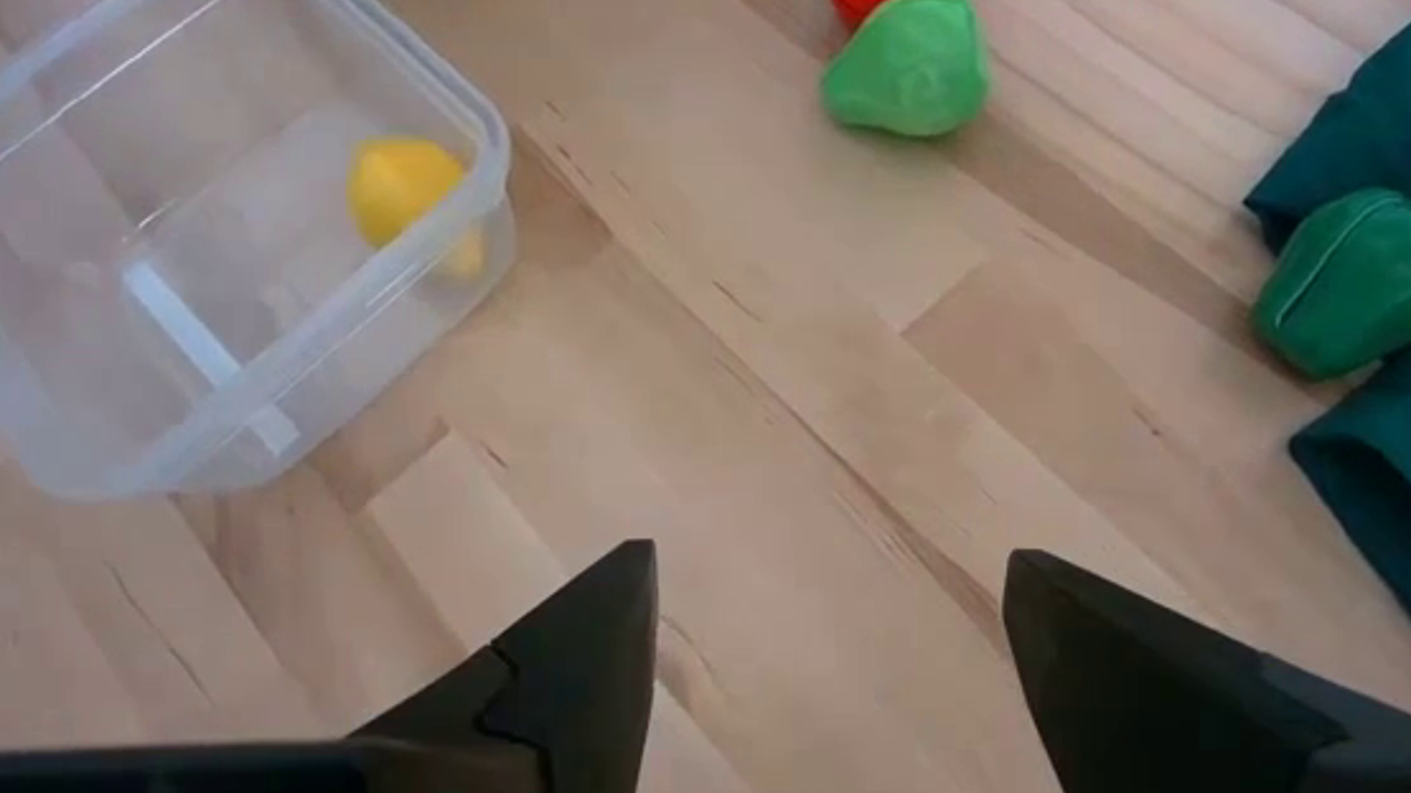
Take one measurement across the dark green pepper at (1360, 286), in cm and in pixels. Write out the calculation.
True size ≈ 4.8 cm
Edges: (1322, 210), (1392, 351)
Size in pixels = √((1392 − 1322)² + (351 − 210)²) = 157 px
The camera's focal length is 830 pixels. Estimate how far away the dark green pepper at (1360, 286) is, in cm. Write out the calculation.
Depth = focal length × true size / size in pixels = 830 × 4.8 / 157 = 25.4 cm
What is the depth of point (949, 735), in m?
0.250
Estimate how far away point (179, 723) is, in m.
0.273
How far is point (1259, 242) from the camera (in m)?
0.293
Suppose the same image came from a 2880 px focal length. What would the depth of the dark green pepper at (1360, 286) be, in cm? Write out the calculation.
Depth = focal length × true size / size in pixels = 2880 × 4.8 / 157 = 88.1 cm
